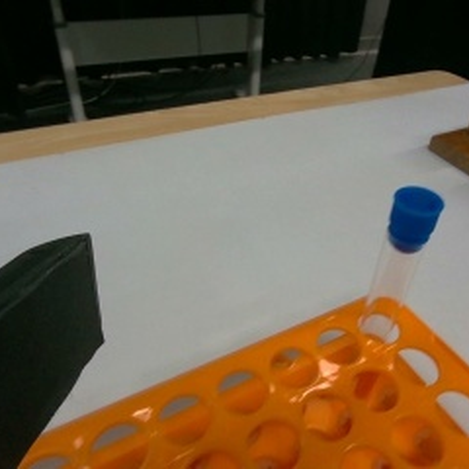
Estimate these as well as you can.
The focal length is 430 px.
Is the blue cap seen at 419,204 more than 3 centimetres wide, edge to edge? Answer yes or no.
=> No.
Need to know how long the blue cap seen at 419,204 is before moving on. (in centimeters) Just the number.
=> 2.2
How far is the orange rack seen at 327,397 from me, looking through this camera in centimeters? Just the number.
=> 15.9
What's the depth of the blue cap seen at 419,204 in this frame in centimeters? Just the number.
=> 14.2
